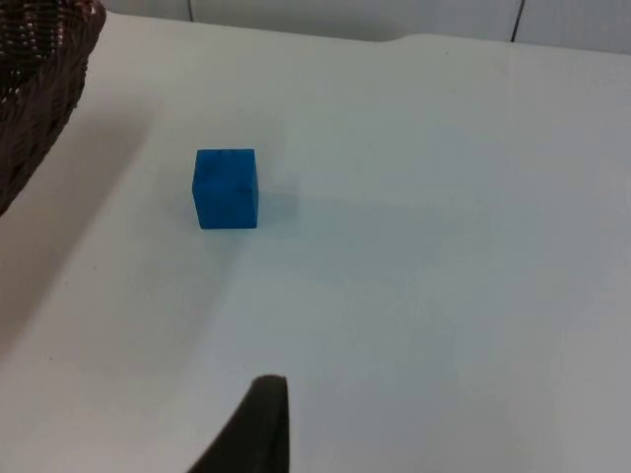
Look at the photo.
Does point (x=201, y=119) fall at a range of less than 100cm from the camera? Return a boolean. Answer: True
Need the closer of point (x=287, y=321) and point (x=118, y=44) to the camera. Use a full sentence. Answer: Point (x=287, y=321) and point (x=118, y=44) differ in depth, and the closer of them is point (x=287, y=321).
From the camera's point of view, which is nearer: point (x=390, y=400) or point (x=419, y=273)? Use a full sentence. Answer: Between point (x=390, y=400) and point (x=419, y=273), the one more in the foreground is point (x=390, y=400).
